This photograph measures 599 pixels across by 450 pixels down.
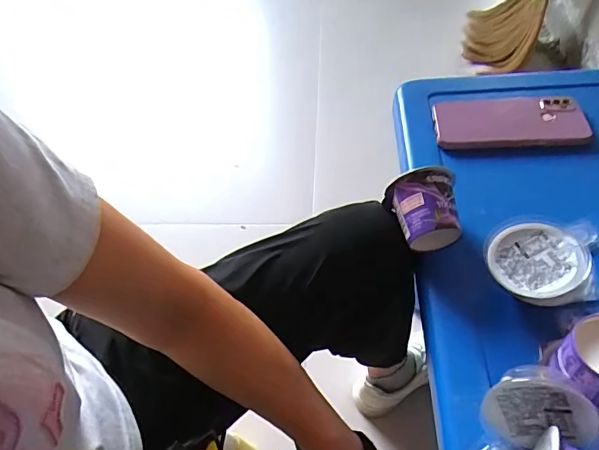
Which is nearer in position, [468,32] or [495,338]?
[495,338]

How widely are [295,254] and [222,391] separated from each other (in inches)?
5.52

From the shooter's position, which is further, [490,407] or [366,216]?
[366,216]

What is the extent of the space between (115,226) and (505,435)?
12.38 inches

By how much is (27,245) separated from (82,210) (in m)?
0.038

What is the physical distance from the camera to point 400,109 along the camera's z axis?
0.613 m

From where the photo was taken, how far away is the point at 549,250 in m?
0.366

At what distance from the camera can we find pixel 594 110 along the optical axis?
0.581 m

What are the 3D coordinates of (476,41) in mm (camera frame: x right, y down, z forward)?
(587, -607, 1474)

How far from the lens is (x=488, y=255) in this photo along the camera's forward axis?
1.230ft

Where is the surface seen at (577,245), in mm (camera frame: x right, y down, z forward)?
(223, 17, 357)

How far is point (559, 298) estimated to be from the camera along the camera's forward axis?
13.92 inches

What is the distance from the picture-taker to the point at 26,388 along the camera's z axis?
0.782ft

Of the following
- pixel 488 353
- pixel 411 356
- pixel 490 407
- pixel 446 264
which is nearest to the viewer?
pixel 490 407

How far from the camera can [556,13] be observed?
152.1 centimetres

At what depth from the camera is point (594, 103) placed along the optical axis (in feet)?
1.897

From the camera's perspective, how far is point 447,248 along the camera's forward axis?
1.381ft

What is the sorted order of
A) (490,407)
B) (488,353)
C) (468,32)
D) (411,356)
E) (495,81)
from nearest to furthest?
(490,407) → (488,353) → (495,81) → (411,356) → (468,32)

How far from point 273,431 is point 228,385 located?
1.466ft

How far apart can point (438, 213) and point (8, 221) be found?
322 millimetres

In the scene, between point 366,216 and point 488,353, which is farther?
point 366,216

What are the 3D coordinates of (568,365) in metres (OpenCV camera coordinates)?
(0.188, 0.098, 0.312)

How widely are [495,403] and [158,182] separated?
3.066 ft
